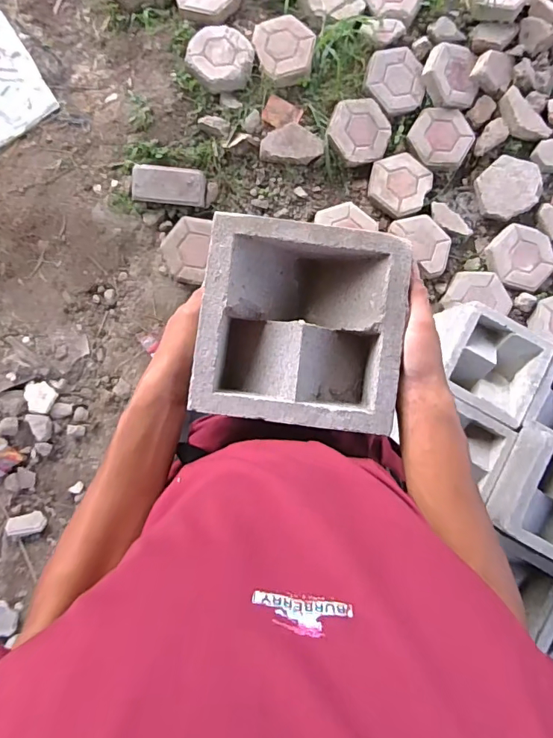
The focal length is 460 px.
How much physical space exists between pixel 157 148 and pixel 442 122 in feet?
2.98

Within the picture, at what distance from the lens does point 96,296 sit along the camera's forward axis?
1.44 metres

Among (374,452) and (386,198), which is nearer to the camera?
(374,452)

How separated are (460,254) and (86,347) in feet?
3.99

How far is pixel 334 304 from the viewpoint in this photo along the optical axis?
0.49 meters

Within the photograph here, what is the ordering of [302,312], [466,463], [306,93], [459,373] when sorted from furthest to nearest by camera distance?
[306,93], [459,373], [302,312], [466,463]

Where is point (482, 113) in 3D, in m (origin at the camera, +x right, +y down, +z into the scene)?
(0.686, -0.856, 1.408)

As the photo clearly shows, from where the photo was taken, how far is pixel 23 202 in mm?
1381

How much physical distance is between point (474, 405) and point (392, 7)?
132.6 centimetres

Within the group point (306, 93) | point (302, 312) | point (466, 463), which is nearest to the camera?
point (466, 463)

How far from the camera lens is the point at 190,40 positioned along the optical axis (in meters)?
1.34

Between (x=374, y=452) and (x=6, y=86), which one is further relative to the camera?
(x=6, y=86)

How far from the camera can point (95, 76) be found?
1402 millimetres

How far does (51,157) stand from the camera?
1383 mm

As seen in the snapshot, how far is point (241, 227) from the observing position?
1.468ft

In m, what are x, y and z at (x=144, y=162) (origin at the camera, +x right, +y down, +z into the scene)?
(-0.396, -0.636, 1.364)

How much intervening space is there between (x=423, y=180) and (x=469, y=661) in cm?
146.0

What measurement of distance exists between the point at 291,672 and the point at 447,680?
6.6 centimetres

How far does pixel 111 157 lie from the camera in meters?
1.38

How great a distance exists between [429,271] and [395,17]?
33.54 inches

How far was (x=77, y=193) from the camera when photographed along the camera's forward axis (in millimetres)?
1383

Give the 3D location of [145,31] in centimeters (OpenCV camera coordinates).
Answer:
(-41.5, -108.4, 138.5)
